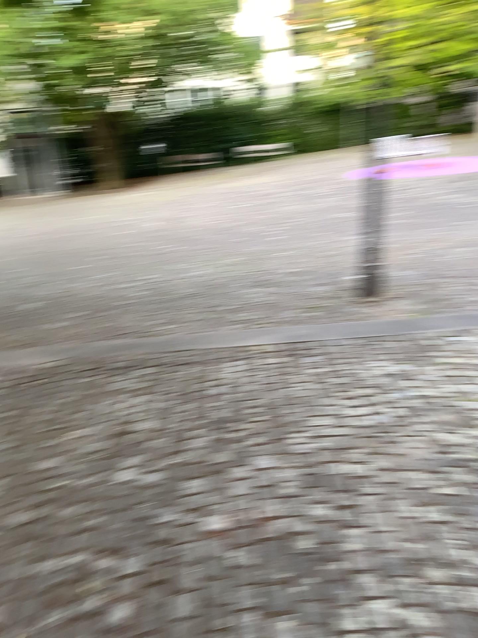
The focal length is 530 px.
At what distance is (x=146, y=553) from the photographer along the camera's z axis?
199 centimetres

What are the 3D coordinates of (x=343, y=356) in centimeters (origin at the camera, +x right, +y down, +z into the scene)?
(71, 27, 363)

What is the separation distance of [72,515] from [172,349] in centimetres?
192

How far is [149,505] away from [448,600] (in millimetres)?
1198

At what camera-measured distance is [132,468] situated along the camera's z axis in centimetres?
254

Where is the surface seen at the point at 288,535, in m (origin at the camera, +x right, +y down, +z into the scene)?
(0.19, 0.84, 2.03)

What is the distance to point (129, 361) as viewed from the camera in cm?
384

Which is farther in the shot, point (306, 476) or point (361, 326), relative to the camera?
point (361, 326)

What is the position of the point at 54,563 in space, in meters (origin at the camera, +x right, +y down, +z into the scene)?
(-0.69, 0.92, 1.98)

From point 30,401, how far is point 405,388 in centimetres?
228

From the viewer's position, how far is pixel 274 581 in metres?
1.82

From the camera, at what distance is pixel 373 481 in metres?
2.30

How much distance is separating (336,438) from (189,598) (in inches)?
45.2

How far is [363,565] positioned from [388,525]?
0.24 meters

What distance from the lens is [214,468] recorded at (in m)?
2.50

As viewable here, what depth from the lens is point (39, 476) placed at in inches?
99.3

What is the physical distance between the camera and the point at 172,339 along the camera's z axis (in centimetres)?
428

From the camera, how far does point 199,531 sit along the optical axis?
2.09 meters

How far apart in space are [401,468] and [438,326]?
1.88 meters
